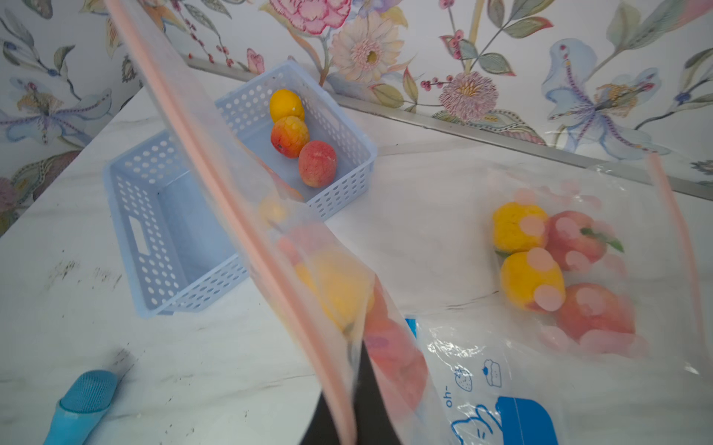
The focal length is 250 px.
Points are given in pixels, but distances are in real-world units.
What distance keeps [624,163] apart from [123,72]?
39.59 inches

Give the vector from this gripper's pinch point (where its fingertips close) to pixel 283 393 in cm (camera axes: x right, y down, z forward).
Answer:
(-8.0, 15.6, 21.0)

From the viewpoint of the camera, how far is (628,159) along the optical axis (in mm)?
400

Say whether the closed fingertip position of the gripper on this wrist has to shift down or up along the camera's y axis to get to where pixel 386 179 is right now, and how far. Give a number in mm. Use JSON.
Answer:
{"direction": "up", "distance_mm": 102}

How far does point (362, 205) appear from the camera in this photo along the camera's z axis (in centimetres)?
39.5

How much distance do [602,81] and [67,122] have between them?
0.960 meters

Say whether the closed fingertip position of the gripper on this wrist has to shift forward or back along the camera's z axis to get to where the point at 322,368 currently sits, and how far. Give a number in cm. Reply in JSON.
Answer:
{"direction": "back", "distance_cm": 2.5}

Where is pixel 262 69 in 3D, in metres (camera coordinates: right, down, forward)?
(-0.195, -0.306, 0.567)

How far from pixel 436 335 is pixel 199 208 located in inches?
16.07

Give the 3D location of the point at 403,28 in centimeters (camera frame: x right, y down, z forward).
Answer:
(8.6, -26.9, 38.9)

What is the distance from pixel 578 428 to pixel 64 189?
0.848 metres

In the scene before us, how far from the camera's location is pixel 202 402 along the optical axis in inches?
12.21

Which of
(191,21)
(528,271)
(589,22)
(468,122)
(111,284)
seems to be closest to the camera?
(528,271)

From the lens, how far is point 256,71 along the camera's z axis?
57.6cm

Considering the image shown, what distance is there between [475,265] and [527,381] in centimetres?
13.0

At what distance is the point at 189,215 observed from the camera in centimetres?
41.8

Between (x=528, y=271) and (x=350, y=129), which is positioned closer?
(x=528, y=271)

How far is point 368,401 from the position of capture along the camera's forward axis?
65mm

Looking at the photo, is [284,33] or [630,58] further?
[284,33]

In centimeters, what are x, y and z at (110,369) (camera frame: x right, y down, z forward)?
(-32.0, 19.8, 33.6)

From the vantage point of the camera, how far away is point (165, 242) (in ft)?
1.266

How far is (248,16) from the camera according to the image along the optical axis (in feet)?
1.546

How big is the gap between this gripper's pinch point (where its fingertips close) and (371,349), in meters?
0.064

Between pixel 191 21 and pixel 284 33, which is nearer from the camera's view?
pixel 284 33

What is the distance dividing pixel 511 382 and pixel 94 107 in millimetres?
892

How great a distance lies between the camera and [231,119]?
0.431 meters

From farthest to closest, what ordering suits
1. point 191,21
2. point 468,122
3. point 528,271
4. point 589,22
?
point 191,21, point 468,122, point 589,22, point 528,271
